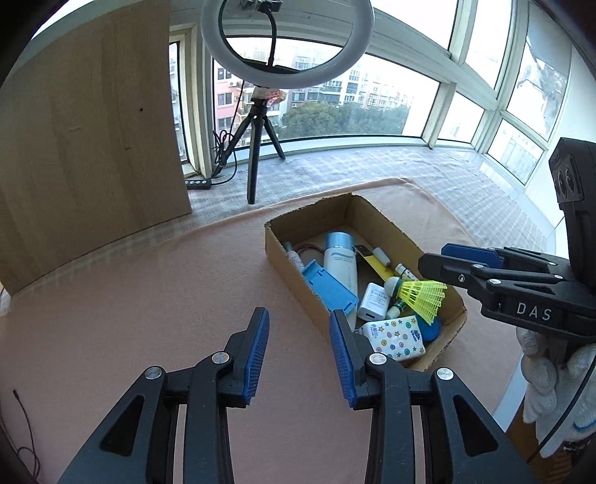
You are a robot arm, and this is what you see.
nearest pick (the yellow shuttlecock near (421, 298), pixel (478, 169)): yellow shuttlecock near (421, 298)
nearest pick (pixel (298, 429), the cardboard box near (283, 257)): pixel (298, 429)
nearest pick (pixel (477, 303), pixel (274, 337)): pixel (274, 337)
